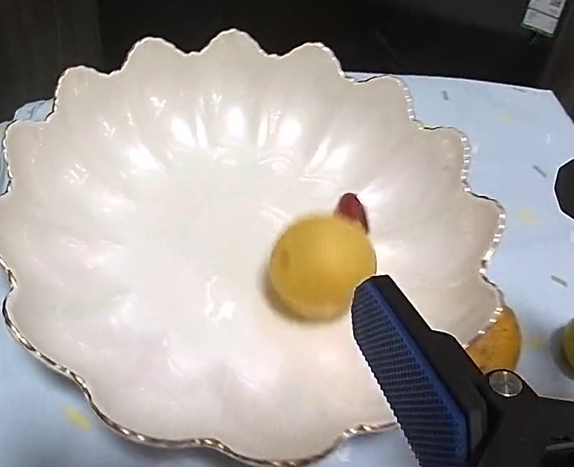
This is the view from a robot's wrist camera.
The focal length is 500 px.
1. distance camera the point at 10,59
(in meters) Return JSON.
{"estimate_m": 0.508}
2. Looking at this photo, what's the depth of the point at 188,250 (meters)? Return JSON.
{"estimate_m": 0.298}
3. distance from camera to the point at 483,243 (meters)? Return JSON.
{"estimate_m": 0.269}
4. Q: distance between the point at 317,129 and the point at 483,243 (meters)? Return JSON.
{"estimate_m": 0.148}
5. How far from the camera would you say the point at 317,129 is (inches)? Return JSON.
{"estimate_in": 13.9}
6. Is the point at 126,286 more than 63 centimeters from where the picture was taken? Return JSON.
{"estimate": false}
